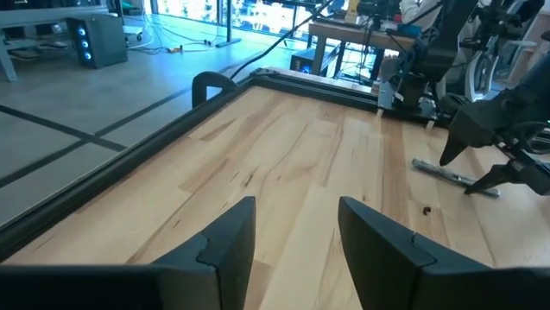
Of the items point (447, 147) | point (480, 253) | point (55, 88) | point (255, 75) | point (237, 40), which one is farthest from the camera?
point (237, 40)

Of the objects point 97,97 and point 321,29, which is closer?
point 321,29

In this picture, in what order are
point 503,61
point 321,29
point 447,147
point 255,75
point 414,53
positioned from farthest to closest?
1. point 503,61
2. point 321,29
3. point 255,75
4. point 414,53
5. point 447,147

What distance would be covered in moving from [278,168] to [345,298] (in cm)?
20.5

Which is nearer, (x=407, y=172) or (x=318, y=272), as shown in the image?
(x=318, y=272)

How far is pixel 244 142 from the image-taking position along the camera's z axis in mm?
468

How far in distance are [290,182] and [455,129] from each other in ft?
0.74

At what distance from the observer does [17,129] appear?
1.98 metres

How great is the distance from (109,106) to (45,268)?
109.68 inches

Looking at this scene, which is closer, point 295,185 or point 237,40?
point 295,185

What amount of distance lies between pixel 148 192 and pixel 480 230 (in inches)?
16.40

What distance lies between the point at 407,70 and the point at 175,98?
2.48m

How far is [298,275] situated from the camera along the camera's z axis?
0.27 metres

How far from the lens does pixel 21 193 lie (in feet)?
4.79

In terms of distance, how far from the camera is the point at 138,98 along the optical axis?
259.5 cm

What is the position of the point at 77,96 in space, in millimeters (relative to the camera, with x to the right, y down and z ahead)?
(-1790, -531, 2519)

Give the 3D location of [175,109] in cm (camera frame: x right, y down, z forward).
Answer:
(-87.9, -40.5, 247.9)

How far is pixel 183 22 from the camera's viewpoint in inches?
194.85

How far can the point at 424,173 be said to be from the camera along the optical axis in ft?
1.46

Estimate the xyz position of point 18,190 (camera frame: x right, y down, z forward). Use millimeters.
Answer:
(-1370, 189, 1481)

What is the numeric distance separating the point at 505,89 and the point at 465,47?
1736 millimetres

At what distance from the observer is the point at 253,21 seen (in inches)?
176.71

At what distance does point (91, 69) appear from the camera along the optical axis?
10.215ft
